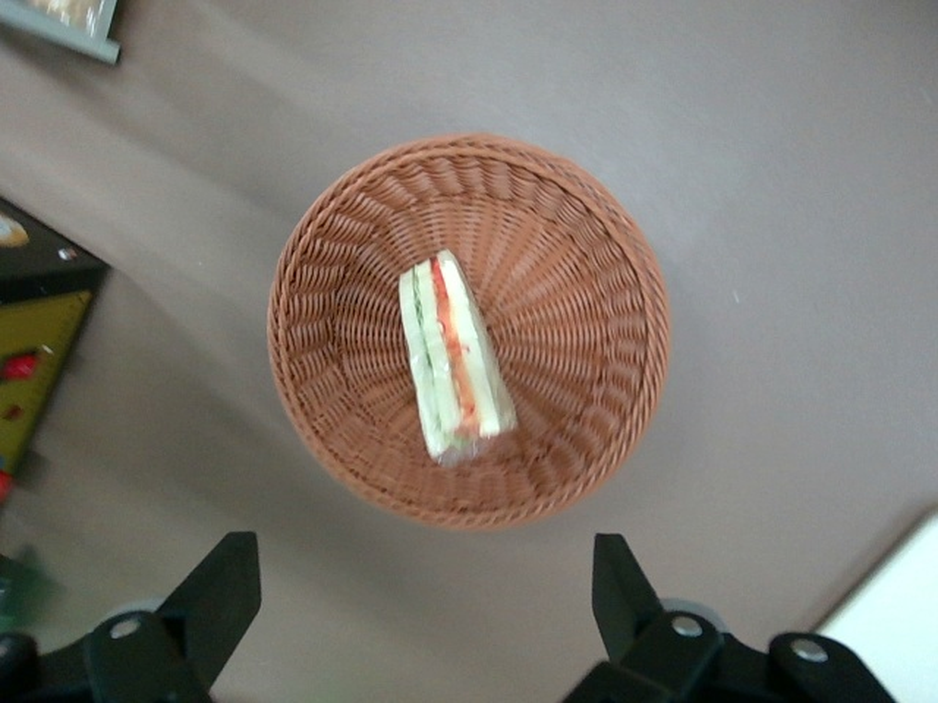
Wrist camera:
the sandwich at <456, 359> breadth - 5.7 cm
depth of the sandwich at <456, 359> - 37.7 cm
